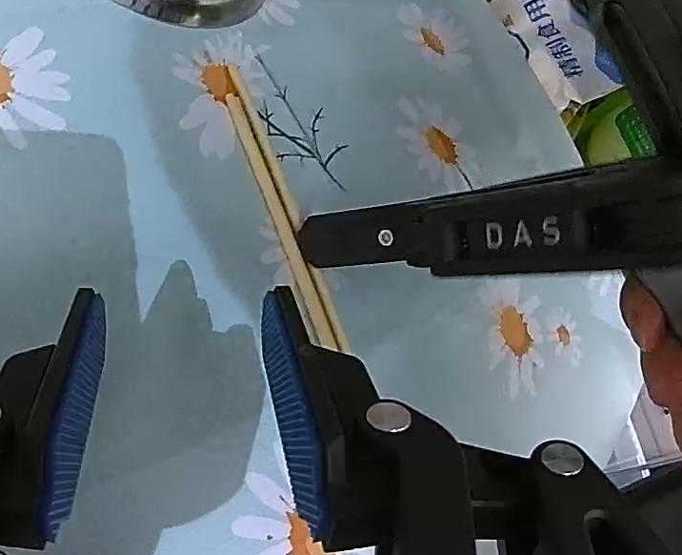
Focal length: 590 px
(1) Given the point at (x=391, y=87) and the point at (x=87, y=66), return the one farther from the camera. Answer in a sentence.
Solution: The point at (x=391, y=87) is the farther one.
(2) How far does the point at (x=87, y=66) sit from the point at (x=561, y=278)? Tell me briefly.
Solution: About 0.289 m.
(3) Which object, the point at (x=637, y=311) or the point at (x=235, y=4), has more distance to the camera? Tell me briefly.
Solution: Probably the point at (x=235, y=4).
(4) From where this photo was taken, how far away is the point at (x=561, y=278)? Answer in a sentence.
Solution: Its depth is about 0.347 m.
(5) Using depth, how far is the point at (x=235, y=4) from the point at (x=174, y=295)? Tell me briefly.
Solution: Straight line: 0.145 m.
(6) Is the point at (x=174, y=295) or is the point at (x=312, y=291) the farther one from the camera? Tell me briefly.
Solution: Probably the point at (x=312, y=291).
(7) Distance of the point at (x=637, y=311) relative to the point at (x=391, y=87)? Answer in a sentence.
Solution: My estimate is 0.191 m.
